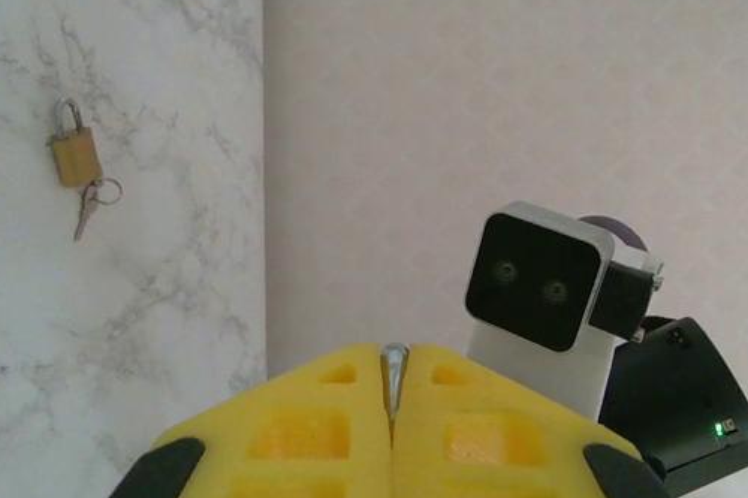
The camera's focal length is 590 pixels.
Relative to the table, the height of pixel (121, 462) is 0.0 cm.
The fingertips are 16.5 cm off the table.
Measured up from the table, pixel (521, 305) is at 20.6 cm.
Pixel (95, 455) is 0.0 cm above the table.
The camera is 16.9 cm above the table.
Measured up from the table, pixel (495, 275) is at 19.8 cm.
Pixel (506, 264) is 20.2 cm above the table.
